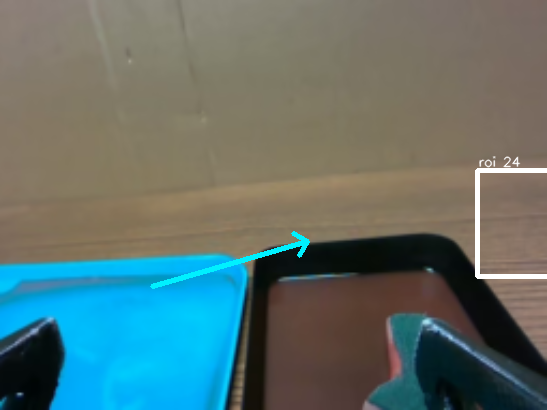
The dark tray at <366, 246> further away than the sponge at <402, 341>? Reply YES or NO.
YES
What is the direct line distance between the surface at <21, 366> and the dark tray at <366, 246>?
335 millimeters
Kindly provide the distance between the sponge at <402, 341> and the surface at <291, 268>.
132 millimeters
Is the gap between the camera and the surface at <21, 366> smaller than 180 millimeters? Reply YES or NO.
YES
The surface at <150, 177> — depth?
654 millimeters
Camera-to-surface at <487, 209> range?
480 millimeters
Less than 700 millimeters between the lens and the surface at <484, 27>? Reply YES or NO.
YES
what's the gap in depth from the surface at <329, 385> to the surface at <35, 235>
286 millimeters
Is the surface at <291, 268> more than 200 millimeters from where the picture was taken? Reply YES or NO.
YES
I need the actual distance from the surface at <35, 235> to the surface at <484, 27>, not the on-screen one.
734 millimeters
